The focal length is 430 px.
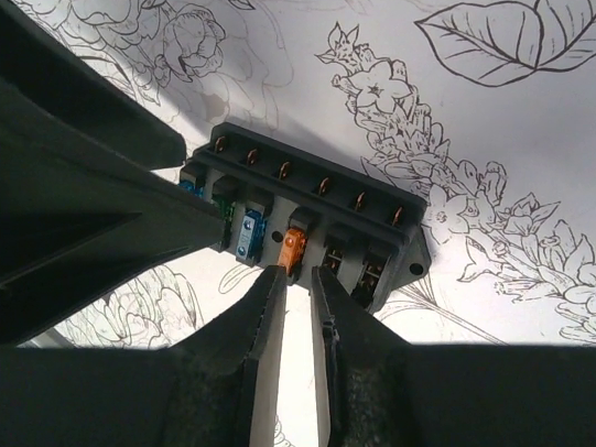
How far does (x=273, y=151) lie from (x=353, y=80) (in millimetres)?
41

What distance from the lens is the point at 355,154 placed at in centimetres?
17.1

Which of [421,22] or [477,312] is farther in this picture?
[477,312]

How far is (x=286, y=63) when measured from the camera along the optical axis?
0.549 feet

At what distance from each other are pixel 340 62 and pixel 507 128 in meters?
0.06

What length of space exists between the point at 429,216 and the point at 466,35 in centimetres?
6.5

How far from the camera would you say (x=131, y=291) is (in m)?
0.26

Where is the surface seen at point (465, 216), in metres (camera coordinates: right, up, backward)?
(0.063, 0.003, -0.162)

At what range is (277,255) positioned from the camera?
17.2cm

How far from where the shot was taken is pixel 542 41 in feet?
0.43

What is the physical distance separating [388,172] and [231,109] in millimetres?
72

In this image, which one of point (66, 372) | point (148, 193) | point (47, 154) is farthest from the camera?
point (148, 193)

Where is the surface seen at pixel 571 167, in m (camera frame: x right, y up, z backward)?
(0.091, 0.019, -0.141)

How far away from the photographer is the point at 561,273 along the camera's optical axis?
15.6cm

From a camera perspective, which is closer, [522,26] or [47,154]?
[47,154]

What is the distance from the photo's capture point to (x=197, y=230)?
0.15 meters

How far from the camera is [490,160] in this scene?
151mm

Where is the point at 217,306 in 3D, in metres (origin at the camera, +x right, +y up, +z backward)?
(-0.044, -0.045, -0.237)

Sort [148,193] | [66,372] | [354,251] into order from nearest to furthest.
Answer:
[66,372] < [148,193] < [354,251]

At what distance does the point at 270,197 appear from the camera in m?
0.16

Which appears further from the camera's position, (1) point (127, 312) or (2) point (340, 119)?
(1) point (127, 312)

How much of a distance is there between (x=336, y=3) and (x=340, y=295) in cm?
10.4

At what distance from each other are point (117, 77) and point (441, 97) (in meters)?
0.15
